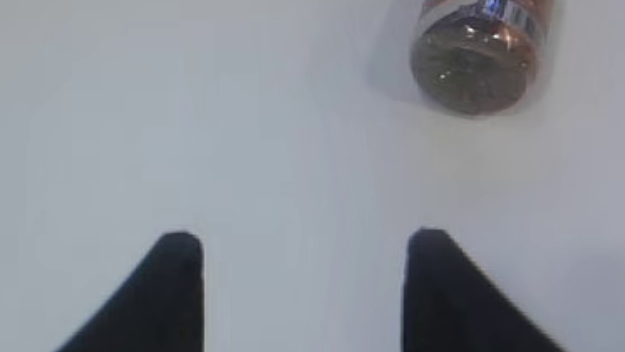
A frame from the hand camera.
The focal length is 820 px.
Query: Is the coffee seen at [488, 0] found on the right side of the jaws from the camera's view?
Result: Yes
Query: Distance from the jaw tips to the coffee seen at [488, 0] along the approach axis?
Result: Roughly 25.0 cm
